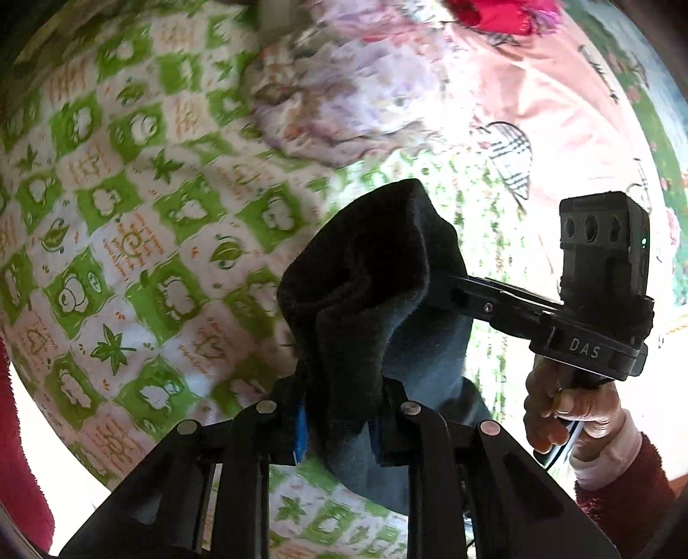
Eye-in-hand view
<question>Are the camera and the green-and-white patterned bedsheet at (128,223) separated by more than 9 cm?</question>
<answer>yes</answer>
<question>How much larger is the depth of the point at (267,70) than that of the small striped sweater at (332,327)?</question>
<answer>not in the image</answer>
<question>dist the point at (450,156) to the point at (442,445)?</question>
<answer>43.1 cm</answer>
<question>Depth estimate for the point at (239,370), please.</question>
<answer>15.4 cm</answer>
